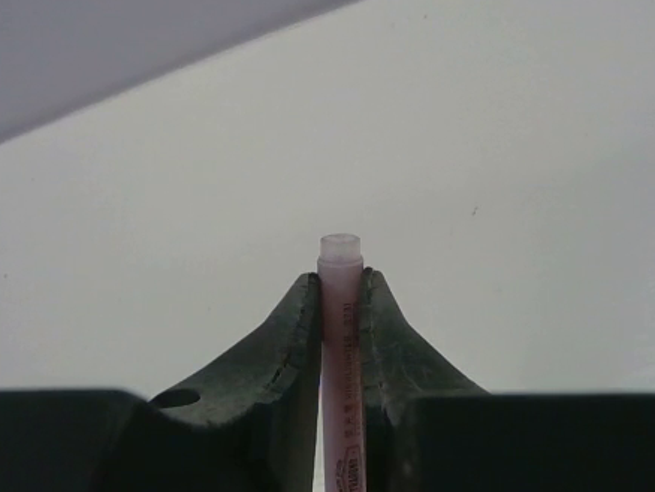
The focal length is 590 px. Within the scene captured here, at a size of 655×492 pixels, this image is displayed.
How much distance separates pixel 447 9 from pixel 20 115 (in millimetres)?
366

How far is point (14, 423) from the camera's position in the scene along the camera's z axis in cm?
3.5

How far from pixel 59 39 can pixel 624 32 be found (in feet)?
1.28

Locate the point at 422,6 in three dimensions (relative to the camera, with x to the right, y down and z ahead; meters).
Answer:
(0.068, -0.172, 0.412)

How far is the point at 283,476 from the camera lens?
7.8 centimetres

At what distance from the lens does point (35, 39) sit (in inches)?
17.05

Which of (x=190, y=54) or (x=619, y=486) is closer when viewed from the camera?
(x=619, y=486)

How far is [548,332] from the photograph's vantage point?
12.05 inches

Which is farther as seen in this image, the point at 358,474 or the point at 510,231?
the point at 510,231

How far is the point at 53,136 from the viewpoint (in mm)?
519

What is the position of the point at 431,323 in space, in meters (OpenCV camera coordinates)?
(0.059, 0.043, 0.332)

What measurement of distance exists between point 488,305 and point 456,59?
17.0 centimetres

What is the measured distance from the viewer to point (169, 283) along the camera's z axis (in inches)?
16.34

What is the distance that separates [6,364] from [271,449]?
0.45 metres

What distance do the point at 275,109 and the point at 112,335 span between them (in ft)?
0.64

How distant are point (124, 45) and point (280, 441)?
0.44m

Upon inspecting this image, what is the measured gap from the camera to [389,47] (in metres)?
0.41

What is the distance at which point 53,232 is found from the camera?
1.569ft

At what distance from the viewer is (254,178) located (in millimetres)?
418

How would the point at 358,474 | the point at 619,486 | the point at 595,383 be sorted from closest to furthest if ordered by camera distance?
the point at 619,486
the point at 358,474
the point at 595,383

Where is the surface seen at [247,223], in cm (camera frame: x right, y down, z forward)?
(-5.4, -1.6, 40.7)

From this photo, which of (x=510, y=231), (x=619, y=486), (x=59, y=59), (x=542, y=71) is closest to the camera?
(x=619, y=486)

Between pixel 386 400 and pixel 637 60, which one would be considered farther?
pixel 637 60
